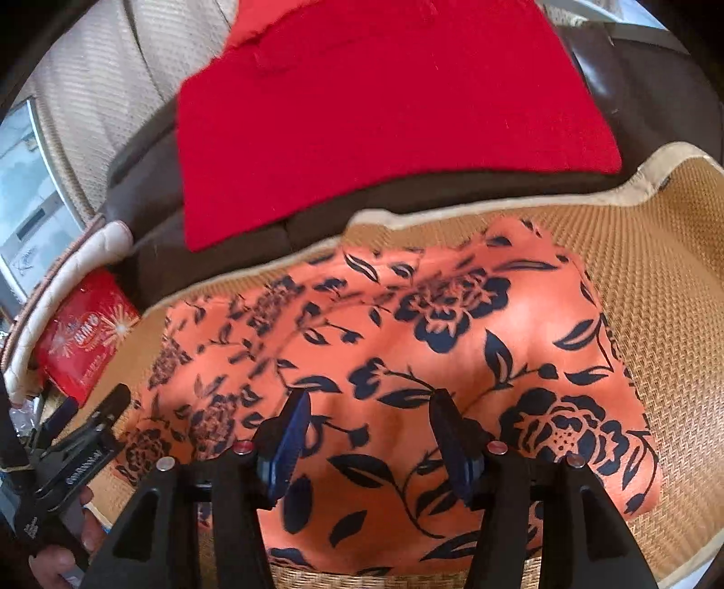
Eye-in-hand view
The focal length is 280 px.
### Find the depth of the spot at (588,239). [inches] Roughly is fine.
10 in from the camera.

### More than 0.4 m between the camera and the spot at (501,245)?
no

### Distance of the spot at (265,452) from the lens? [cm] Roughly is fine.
Estimated at 7 cm.

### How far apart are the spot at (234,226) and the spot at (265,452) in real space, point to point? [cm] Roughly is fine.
~49 cm

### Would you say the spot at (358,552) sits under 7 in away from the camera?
yes

